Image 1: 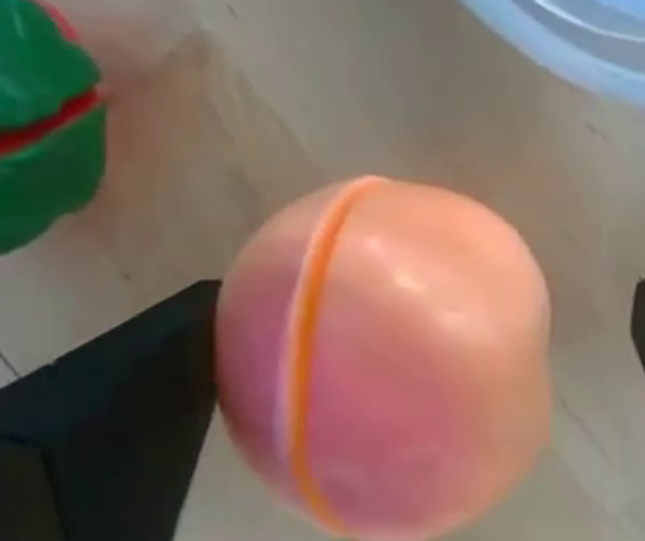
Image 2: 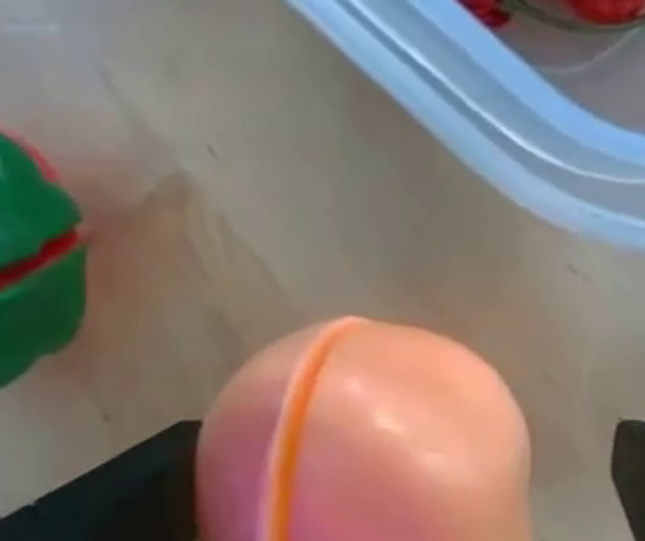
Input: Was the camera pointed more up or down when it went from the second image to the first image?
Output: Down.
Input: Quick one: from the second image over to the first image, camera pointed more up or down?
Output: Down.
